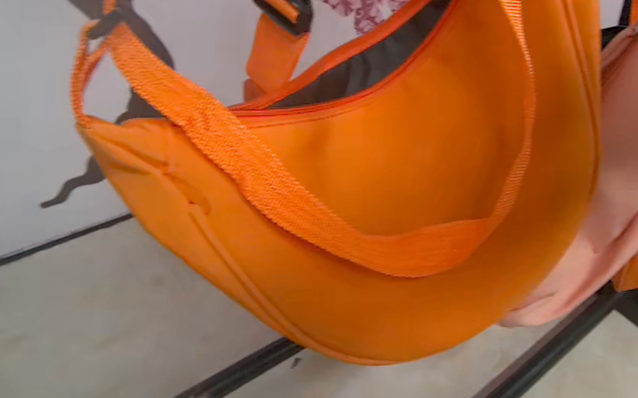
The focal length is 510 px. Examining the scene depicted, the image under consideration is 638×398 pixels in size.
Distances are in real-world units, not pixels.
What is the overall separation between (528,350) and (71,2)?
581 millimetres

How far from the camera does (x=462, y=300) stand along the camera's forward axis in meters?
0.271

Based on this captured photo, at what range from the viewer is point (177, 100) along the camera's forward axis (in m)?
0.234

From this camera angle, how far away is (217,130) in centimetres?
24.3

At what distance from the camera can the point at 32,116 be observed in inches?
25.23

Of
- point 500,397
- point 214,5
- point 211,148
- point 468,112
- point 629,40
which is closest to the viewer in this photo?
point 211,148

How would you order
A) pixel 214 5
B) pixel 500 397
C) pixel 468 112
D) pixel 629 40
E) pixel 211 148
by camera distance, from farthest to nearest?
1. pixel 214 5
2. pixel 500 397
3. pixel 629 40
4. pixel 468 112
5. pixel 211 148

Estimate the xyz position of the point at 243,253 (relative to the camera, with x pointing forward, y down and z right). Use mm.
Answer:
(252, 22, -30)

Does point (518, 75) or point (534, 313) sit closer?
point (518, 75)

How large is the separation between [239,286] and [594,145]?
19.5 cm

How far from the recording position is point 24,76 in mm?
619

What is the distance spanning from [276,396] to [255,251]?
26.9 cm

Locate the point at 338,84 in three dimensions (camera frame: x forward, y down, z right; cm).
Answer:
(30.7, -6.5, 1.3)

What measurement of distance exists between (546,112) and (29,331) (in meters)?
0.513

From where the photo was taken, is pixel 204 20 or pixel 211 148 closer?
pixel 211 148

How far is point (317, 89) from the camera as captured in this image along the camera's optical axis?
0.300m

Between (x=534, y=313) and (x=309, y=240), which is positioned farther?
(x=534, y=313)

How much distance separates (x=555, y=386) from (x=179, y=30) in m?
0.572

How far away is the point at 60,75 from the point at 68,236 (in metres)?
0.174

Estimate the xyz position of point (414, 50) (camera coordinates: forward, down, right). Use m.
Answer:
(0.303, -0.086, 0.059)

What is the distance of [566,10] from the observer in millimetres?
236

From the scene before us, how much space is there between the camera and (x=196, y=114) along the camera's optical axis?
0.238 m

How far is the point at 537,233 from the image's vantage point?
262mm
